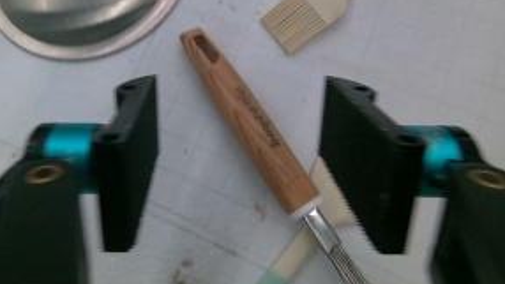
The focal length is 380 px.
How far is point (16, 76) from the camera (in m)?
0.249
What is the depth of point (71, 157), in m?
0.077
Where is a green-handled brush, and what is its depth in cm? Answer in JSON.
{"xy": [313, 6], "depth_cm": 23.4}
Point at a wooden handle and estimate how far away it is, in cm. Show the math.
Location: (285, 175)
Opposite edges: (189, 31), (309, 210)
Span in pixels = sqrt((309 - 189)**2 + (210 - 31)**2) = 216 px
Real span ~ 12.0 cm
Depth = focal length * real span / span in pixels = 380 * 12.0 / 216 = 21.1 cm
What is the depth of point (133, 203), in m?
0.080
